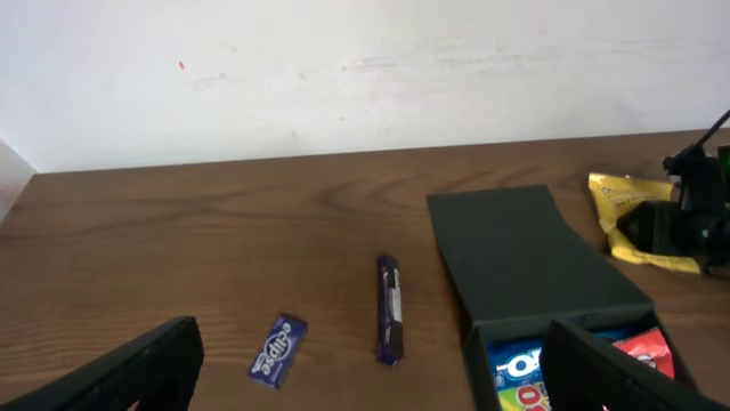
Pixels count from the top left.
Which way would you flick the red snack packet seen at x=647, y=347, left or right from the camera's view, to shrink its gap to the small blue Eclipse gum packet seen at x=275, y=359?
left
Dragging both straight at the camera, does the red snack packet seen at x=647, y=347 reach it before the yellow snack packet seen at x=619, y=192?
yes
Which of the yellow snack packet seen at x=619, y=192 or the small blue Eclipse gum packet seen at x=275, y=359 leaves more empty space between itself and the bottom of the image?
the yellow snack packet
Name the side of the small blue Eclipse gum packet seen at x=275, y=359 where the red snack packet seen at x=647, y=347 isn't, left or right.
left
